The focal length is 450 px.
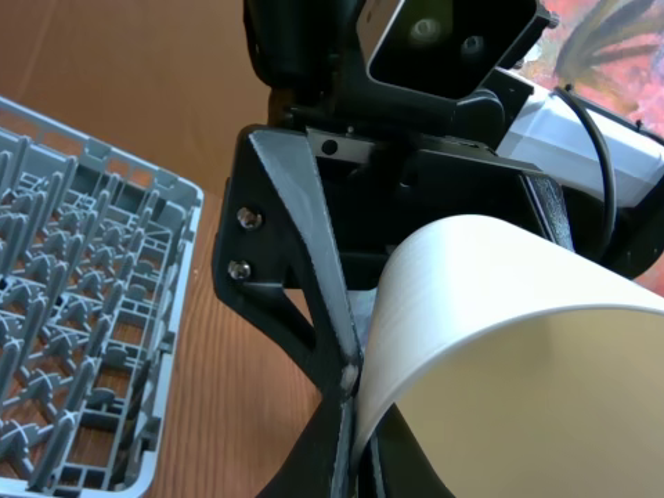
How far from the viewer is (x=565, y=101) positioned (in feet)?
0.98

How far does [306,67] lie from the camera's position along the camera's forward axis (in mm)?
191

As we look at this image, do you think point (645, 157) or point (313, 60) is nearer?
point (313, 60)

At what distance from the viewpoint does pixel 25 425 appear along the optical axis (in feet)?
1.18

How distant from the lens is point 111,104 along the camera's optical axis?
81.4 cm

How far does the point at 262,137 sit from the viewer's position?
0.13 meters

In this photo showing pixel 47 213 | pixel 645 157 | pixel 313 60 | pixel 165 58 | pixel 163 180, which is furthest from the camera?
pixel 165 58

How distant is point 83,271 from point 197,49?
44.9cm

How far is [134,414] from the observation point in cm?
42.6

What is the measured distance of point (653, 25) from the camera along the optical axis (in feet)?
2.89

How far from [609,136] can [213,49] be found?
2.245ft

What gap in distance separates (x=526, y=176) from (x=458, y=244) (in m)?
0.08

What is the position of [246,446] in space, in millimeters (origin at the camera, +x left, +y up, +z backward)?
(92, -216, -495)

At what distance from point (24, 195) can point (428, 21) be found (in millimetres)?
599

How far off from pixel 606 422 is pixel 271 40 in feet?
0.59

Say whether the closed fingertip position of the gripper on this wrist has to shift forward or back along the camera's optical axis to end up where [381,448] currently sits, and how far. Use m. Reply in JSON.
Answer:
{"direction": "back", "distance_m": 0.028}

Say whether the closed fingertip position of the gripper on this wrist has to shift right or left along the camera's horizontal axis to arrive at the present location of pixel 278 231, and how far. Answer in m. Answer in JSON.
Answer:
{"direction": "left", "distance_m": 0.020}

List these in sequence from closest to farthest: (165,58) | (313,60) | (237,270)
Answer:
(237,270) < (313,60) < (165,58)

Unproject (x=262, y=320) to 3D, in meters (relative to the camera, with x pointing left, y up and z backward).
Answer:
(0.022, -0.023, -0.147)

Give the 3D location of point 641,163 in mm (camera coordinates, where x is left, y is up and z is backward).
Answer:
(-246, 68, -340)

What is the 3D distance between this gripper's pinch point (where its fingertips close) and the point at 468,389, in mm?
55

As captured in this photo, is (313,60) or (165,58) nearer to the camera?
(313,60)

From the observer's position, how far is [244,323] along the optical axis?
660 millimetres

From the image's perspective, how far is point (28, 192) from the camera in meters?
0.60

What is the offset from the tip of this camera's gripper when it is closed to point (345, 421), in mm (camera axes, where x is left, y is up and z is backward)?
(2, 4, 16)

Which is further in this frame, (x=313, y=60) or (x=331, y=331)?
(x=313, y=60)

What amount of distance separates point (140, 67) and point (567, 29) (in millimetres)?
814
